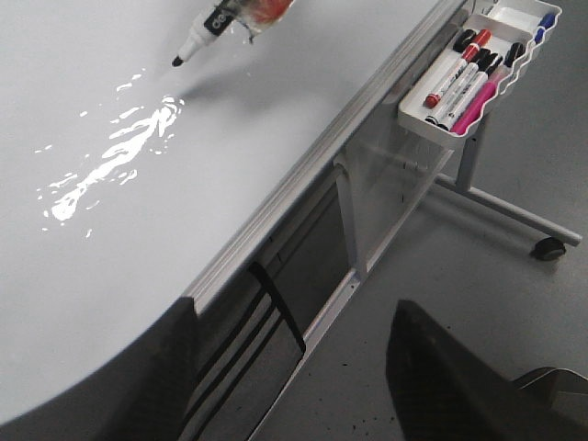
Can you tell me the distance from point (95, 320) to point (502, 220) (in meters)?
1.123

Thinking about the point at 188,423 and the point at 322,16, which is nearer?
the point at 322,16

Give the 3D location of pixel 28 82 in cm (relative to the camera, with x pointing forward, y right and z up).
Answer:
(24.7, -14.4, 6.5)

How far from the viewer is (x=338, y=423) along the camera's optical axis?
3.222 feet

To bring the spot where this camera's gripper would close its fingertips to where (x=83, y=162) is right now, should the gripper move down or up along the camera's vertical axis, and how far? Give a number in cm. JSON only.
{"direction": "up", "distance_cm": 5.6}

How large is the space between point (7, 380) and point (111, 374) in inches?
8.40

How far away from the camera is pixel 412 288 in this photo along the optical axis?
111.7 centimetres

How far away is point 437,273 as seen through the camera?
1129 mm

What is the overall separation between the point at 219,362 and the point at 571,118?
128.9cm

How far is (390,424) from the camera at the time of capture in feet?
3.169

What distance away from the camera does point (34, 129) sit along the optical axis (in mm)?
246

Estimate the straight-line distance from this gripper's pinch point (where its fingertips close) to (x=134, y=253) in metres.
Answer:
0.182

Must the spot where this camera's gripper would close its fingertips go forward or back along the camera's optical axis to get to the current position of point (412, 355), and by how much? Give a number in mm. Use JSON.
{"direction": "back", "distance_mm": 22}

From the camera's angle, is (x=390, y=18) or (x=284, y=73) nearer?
(x=284, y=73)

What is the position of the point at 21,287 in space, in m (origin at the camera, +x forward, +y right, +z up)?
(0.242, -0.144, -0.045)

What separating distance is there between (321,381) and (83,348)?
0.858 metres

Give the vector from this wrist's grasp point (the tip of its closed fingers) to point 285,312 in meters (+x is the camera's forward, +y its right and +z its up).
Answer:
(0.382, -0.010, -0.089)

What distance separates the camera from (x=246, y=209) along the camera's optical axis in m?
0.310

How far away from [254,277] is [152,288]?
14.7 cm

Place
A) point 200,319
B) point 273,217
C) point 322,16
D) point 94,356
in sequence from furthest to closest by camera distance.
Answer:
point 322,16 → point 273,217 → point 200,319 → point 94,356

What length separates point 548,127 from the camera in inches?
51.09

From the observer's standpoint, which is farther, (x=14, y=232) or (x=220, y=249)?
(x=220, y=249)

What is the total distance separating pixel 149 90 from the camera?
0.907 feet

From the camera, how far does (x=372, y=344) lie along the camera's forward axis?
106.0cm

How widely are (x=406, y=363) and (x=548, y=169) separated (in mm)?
1315

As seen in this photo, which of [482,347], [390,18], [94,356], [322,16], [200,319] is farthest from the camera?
[482,347]

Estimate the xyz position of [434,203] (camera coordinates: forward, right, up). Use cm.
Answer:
(122.9, 37.8, -0.4)
